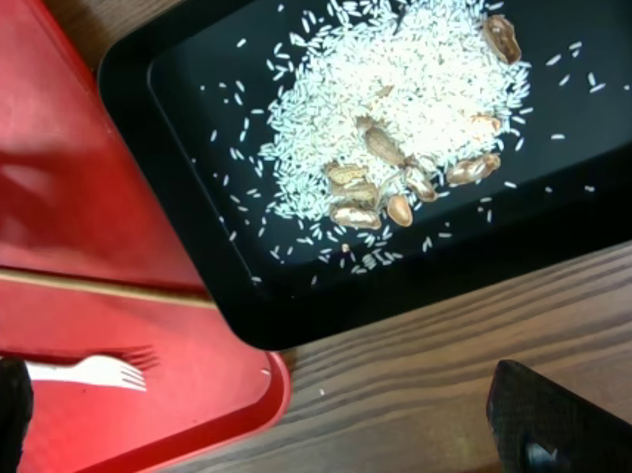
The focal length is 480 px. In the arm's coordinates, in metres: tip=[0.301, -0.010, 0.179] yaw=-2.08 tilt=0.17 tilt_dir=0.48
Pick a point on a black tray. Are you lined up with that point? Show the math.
Black tray: at (609, 6)
Going straight down, the gripper lands at: (309, 162)
Gap right in the image ≈ 0.137 m
Gap up in the image ≈ 0.081 m
Image right, in the arm's axes = (cos(yaw), sin(yaw)) = (cos(-2.08), sin(-2.08)) = (-0.487, -0.873)
Image up, in the arm's axes = (-sin(yaw), cos(yaw)) = (0.873, -0.487)
Move = gap right × image right + gap up × image up = 0.137 × (-0.487, -0.873) + 0.081 × (0.873, -0.487) = (0.004, -0.159) m
Target = tip + move = (0.301, -0.010) + (0.004, -0.159) = (0.305, -0.169) m
Length of the move = √(0.004² + (-0.159)²) = 0.159 m
Lined up (within 0.02 m)? 0.159 ≥ 0.02, so no
